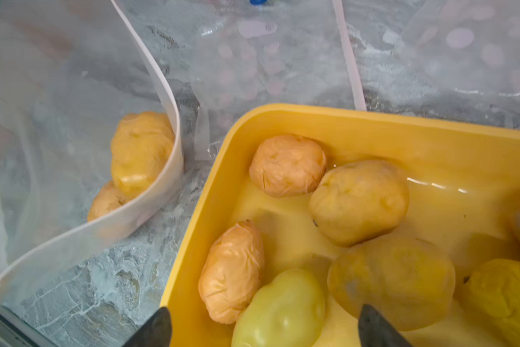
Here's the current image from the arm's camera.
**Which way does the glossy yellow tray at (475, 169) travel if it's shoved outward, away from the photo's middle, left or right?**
Right

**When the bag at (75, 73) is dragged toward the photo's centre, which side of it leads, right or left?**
Right

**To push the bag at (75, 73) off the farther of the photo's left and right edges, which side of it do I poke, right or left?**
Left

